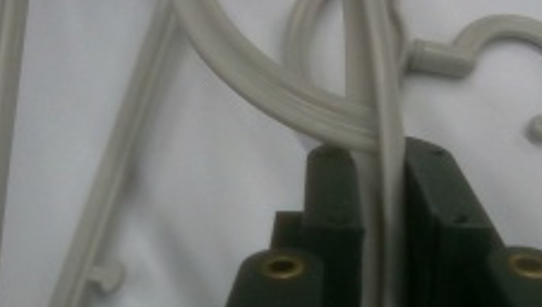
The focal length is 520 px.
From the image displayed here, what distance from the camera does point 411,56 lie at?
8.45 inches

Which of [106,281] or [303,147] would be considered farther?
[303,147]

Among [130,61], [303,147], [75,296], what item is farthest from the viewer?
[130,61]

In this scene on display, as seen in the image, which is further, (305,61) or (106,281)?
(305,61)

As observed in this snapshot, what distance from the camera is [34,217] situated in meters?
0.196

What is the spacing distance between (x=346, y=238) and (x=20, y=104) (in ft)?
0.609

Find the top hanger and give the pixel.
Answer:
(375,39)

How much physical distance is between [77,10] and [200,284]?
0.136m

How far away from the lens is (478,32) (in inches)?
8.88

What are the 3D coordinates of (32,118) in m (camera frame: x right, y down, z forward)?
(-0.092, -0.014, 0.214)

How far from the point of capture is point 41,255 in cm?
18.9

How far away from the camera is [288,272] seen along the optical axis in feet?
0.218

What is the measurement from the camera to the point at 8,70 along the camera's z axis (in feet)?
0.724

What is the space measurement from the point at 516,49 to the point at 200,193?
15.4 centimetres

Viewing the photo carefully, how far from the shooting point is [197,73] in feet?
0.731

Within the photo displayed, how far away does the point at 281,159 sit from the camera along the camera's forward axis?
0.204m

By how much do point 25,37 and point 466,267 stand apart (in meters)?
0.219

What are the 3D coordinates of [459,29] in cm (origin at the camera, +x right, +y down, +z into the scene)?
(8.7, -5.7, 23.2)
